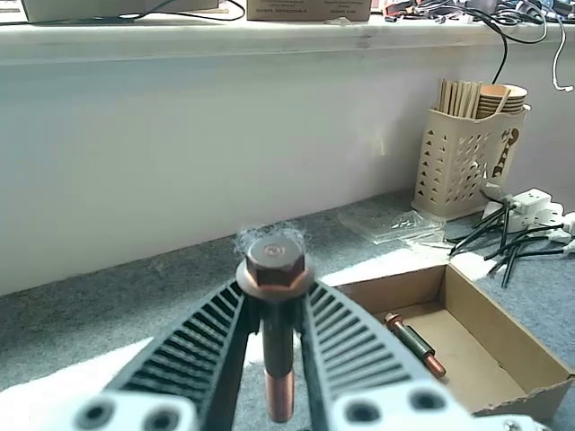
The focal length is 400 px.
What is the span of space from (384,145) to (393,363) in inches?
22.98

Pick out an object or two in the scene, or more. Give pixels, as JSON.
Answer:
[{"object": "bolt", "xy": [276, 264]}]

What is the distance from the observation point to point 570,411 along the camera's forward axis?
332mm

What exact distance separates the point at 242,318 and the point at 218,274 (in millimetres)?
386

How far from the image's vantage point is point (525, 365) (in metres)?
0.34

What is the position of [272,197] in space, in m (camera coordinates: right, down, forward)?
(-0.021, -0.024, 0.572)

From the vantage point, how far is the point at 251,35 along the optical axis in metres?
0.43

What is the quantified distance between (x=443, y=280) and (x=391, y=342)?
373mm

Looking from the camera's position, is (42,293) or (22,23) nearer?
(22,23)

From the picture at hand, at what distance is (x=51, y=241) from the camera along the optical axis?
17.62 inches

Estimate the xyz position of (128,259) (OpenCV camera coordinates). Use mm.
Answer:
(-196, 55, 502)

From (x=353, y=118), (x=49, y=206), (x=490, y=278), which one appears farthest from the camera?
(x=353, y=118)

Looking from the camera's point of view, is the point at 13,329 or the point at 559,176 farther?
the point at 559,176

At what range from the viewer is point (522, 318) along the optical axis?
1.409ft

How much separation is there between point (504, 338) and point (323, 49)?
1.190 ft

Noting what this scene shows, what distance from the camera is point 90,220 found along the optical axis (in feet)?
1.50

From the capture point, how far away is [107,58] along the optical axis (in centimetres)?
37.5

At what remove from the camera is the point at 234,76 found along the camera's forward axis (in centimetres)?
47.0
